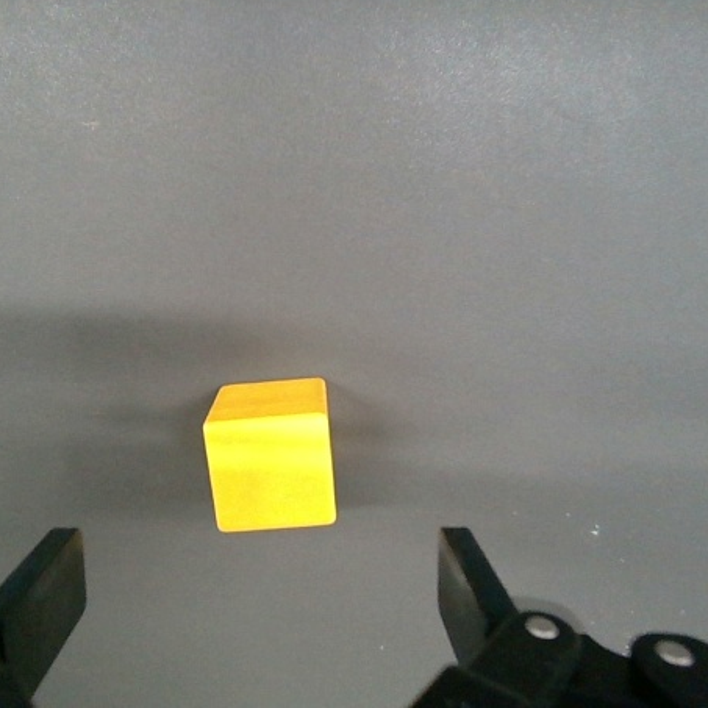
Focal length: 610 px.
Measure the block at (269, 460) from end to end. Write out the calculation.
Real span ≈ 6.7 cm
Endpoints: (262, 381), (275, 529)
Span in the image = √((275 - 262)² + (529 - 381)²) = 149 px
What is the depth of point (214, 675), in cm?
32.7
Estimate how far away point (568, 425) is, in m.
0.289
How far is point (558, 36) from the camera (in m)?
0.251
